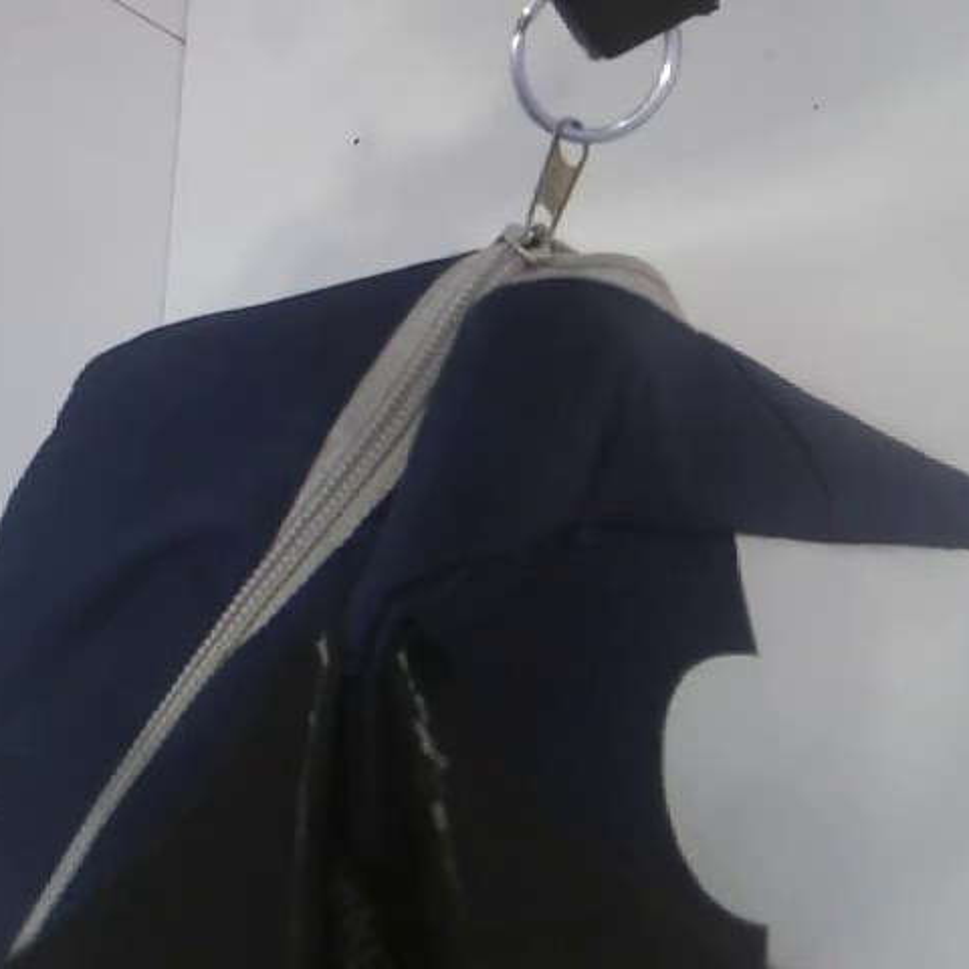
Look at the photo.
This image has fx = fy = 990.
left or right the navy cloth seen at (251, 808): Left.
